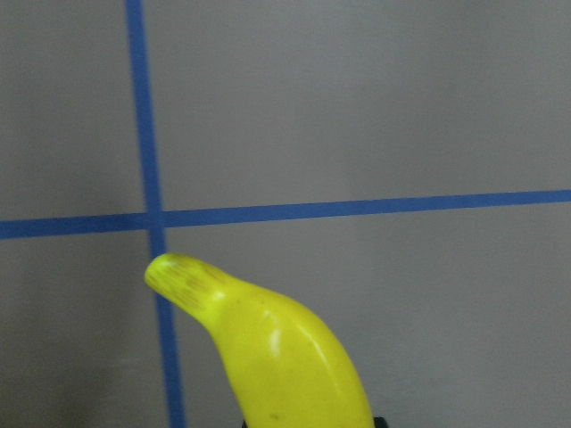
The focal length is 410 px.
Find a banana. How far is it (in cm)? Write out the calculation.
Location: (292, 374)
Endpoints: (225, 370), (309, 310)
Size in the image = sqrt((309 - 225)**2 + (370 - 310)**2) = 103 px
Actual size ~ 3.3 cm
Depth = focal length * actual size / size in the image = 410 * 3.3 / 103 = 13.1 cm
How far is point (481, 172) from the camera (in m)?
0.319
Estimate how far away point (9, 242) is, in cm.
23.0
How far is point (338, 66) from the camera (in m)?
0.287
